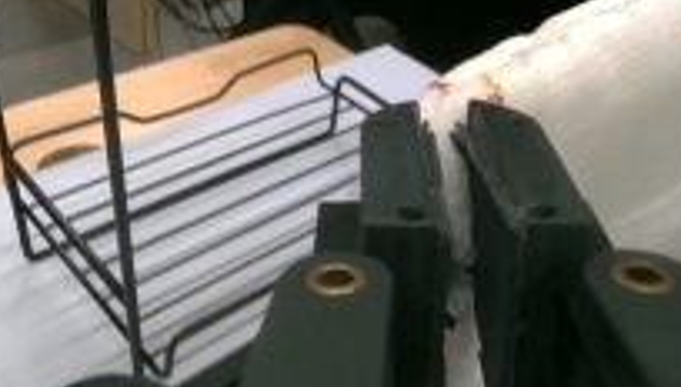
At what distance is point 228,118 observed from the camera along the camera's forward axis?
472mm

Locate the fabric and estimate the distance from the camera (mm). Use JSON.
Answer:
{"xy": [642, 108], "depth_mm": 138}

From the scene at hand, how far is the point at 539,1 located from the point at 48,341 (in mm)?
1148

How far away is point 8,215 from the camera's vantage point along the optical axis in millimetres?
379

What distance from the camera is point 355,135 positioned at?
473mm

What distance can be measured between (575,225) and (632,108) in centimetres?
7.1

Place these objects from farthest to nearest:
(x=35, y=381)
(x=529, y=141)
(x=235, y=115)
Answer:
(x=235, y=115) > (x=35, y=381) > (x=529, y=141)

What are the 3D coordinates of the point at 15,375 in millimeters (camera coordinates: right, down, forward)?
(-132, 73, 308)

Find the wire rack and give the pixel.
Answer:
[161, 208]

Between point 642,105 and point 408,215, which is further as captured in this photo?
point 642,105

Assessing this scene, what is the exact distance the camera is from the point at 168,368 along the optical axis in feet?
1.034

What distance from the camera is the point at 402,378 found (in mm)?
85

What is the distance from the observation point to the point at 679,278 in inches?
2.79

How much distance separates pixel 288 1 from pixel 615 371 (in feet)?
4.869

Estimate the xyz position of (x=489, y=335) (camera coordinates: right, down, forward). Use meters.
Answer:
(0.018, 0.017, 0.089)

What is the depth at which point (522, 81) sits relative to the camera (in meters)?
0.117

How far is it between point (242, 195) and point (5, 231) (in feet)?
0.399

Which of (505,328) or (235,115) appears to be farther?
(235,115)

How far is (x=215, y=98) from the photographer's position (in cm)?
51.0
